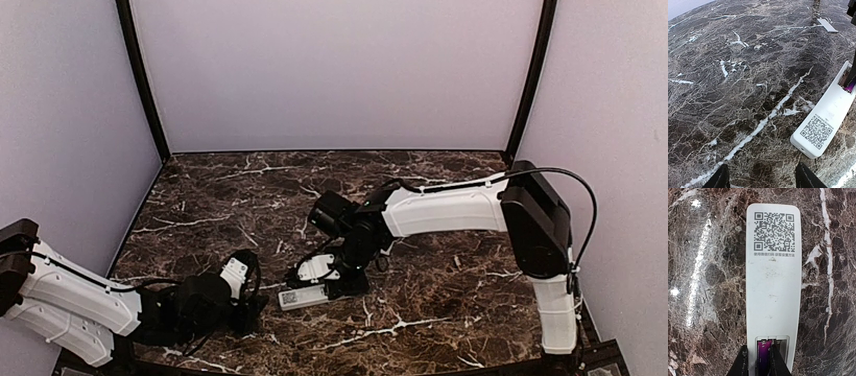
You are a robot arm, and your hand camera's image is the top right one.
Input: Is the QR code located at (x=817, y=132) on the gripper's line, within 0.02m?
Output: no
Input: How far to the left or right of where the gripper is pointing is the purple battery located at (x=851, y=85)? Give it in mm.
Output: right by 114mm
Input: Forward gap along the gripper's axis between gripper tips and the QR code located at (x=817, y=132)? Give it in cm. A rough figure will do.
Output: roughly 4cm
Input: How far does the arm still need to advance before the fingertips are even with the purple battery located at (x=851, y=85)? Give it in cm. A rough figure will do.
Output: roughly 8cm
